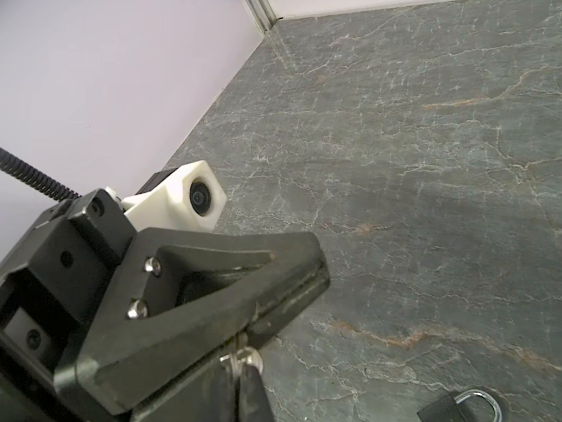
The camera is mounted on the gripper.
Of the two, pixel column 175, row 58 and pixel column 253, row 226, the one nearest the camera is pixel column 253, row 226.
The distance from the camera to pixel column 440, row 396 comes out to 31.4 centimeters.
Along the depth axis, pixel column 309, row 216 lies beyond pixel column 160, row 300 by 32.4 centimeters.
